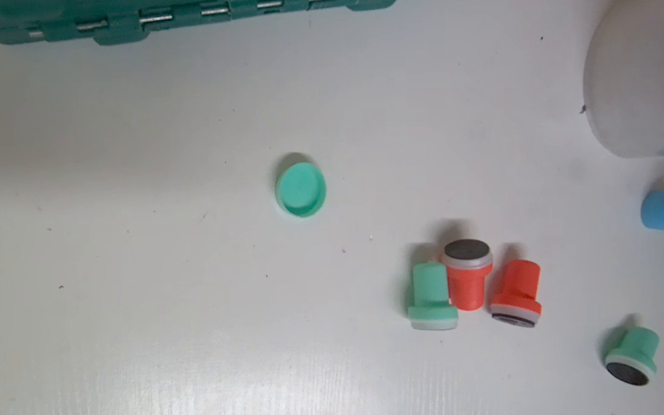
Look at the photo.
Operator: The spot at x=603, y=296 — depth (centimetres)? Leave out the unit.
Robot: 33.2
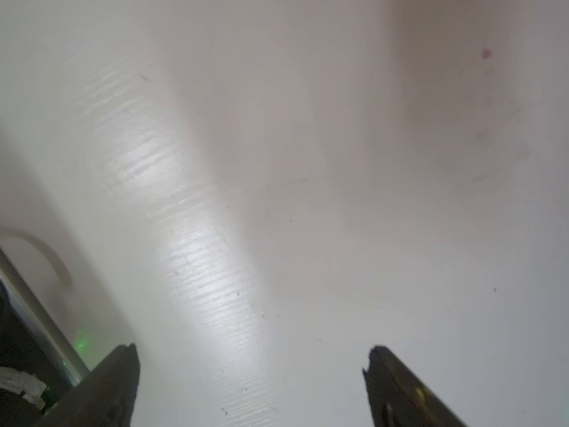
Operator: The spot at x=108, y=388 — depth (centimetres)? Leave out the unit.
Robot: 7.5
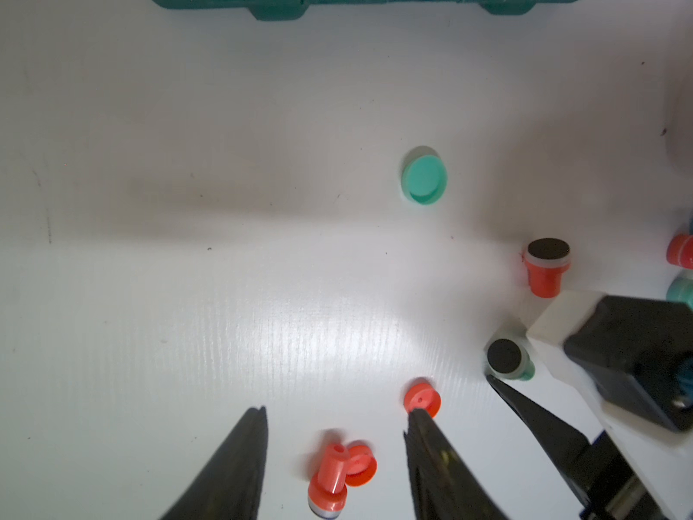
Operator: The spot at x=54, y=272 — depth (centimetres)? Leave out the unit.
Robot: 13.5
